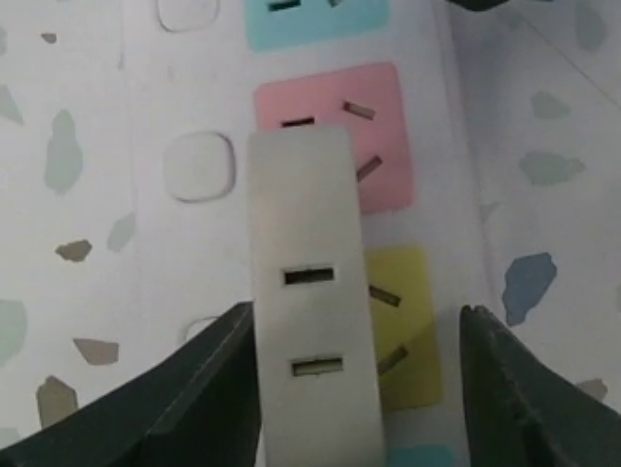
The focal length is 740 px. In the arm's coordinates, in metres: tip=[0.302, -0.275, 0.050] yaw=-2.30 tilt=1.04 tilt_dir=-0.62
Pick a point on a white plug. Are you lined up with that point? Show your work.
White plug: pixel (320, 326)
Spot straight below the gripper: (362, 319)
Offset right in the picture ~ 0.003 m
Offset up in the picture ~ -0.003 m
Picture right, in the arm's axes = (cos(yaw), sin(yaw)) = (cos(-2.30), sin(-2.30)) = (-0.666, -0.746)
Picture up, in the arm's axes = (-sin(yaw), cos(yaw)) = (0.746, -0.666)
Move = offset right * picture right + offset up * picture up = 0.003 * (-0.666, -0.746) + (-0.003) * (0.746, -0.666) = (-0.004, 0.000) m
New position = tip + move = (0.302, -0.275) + (-0.004, 0.000) = (0.298, -0.275) m
Distance to move = sqrt((-0.004)**2 + 0.000**2) = 0.004 m
Lined up (within 0.02 m)? 0.004 < 0.02, so yes
